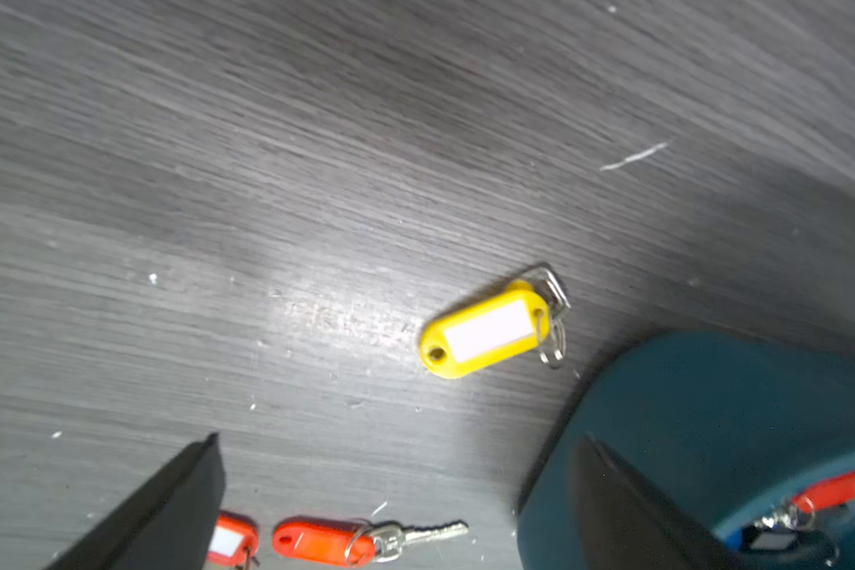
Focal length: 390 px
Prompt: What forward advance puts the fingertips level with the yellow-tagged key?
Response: 5.3 cm

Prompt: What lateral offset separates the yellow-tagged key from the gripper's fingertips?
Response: right 3.8 cm

